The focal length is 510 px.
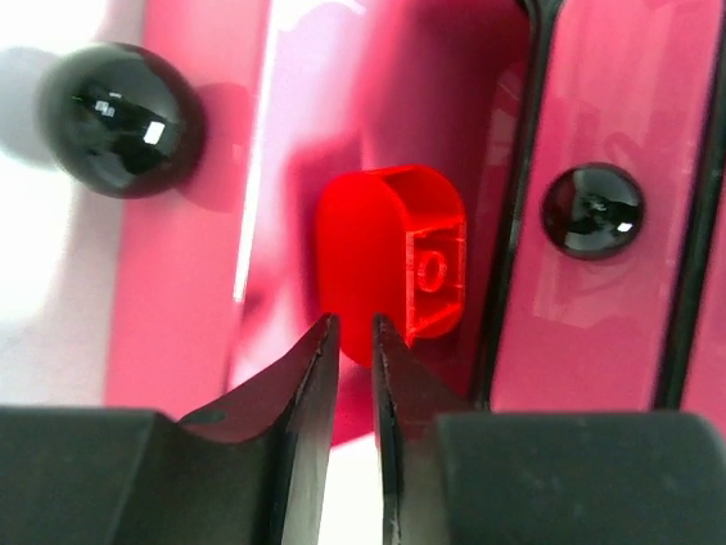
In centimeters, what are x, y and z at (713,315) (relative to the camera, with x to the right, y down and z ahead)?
(10.2, 1.2, 14.2)

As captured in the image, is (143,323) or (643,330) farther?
(643,330)

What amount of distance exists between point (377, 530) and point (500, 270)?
0.555 ft

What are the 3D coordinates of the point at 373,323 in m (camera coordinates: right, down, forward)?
(0.003, 0.013, 0.133)

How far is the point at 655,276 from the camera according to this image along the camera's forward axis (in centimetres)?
15.1

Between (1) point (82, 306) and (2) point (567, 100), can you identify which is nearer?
(1) point (82, 306)

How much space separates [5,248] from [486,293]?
148 mm

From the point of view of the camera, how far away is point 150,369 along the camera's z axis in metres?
0.12

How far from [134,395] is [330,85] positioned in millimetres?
114

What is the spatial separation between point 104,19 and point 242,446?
115 millimetres

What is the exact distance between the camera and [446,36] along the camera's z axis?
20.7 cm

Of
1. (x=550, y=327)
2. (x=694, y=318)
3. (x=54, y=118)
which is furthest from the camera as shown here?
(x=550, y=327)

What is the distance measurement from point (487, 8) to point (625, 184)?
0.311ft

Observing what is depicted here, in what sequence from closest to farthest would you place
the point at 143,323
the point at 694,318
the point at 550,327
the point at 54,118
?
the point at 54,118 → the point at 143,323 → the point at 694,318 → the point at 550,327

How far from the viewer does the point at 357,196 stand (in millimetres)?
150

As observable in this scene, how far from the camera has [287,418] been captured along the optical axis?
0.247ft

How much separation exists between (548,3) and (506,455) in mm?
191

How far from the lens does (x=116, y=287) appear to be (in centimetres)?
12.9

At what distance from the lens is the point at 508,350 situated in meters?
0.18

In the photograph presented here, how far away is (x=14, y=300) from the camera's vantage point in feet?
0.37

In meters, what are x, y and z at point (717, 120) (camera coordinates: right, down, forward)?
(0.105, -0.045, 0.144)

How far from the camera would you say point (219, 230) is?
0.10 meters

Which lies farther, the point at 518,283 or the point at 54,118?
the point at 518,283
